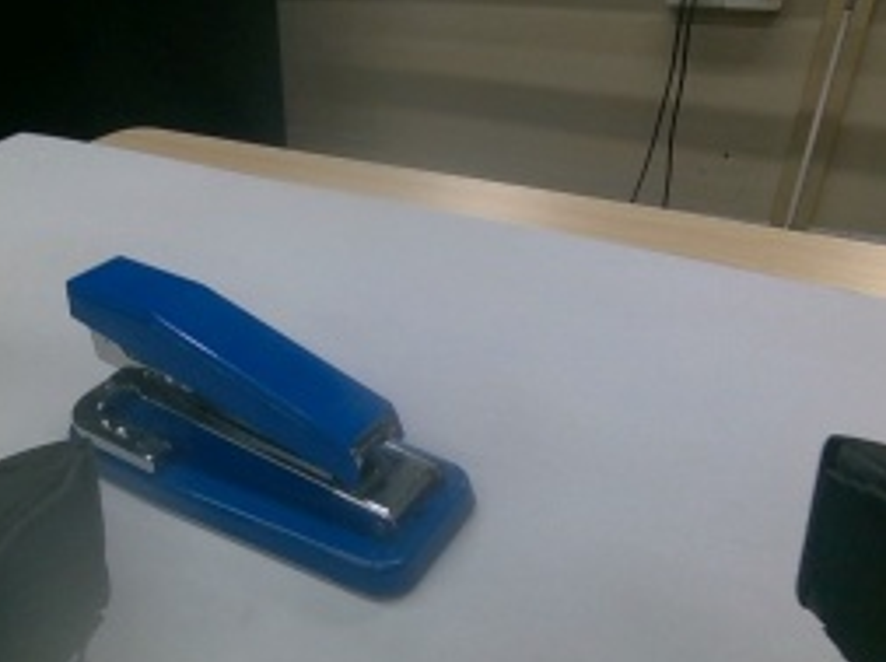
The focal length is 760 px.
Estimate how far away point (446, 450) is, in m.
0.25
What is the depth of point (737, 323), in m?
0.29
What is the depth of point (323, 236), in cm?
38.4
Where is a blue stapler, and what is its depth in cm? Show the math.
Position in the image: (239, 432)
Opposite edges: (197, 518), (300, 346)
Apparent size = √((300 - 197)² + (518 - 346)²) = 200 px
Real size ≈ 5.8 cm
Distance = focal length · real size / apparent size = 760 · 5.8 / 200 = 22.0 cm
